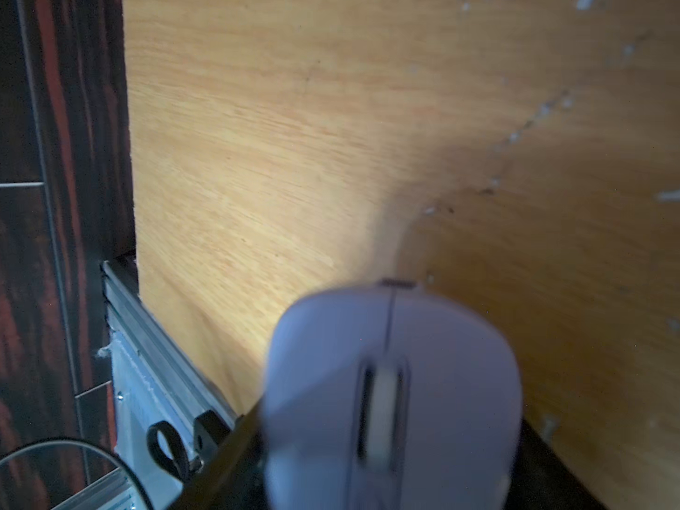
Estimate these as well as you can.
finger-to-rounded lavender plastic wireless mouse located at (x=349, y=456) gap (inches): 1.1
